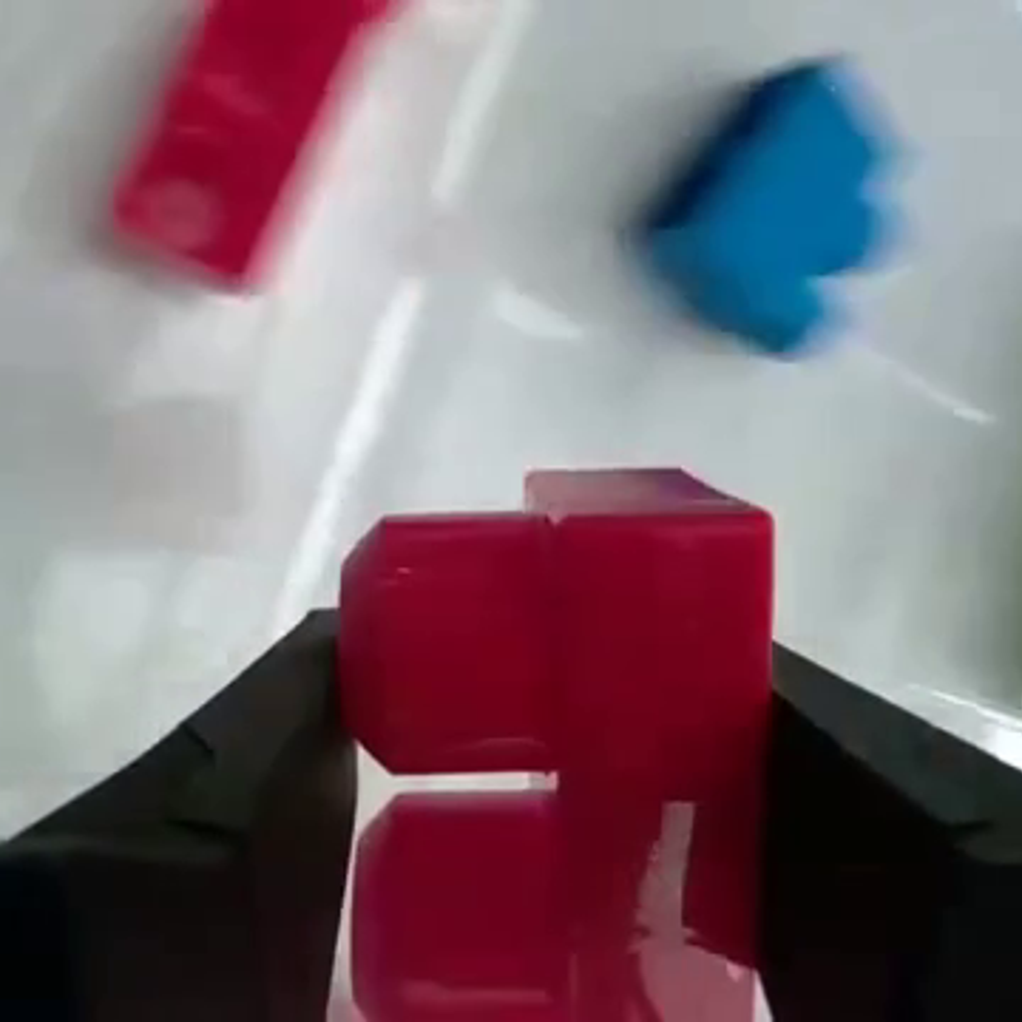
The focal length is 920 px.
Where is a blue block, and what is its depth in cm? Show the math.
Location: (762, 225)
Edge pixels: (699, 313), (863, 117)
Size in pixels = sqrt((863 - 699)^2 + (313 - 117)^2) = 256 px
Actual size ≈ 6.8 cm
Distance = focal length * actual size / size in pixels = 920 * 6.8 / 256 = 24.4 cm
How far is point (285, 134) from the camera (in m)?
0.186
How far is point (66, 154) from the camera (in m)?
0.200
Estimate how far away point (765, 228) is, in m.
0.242
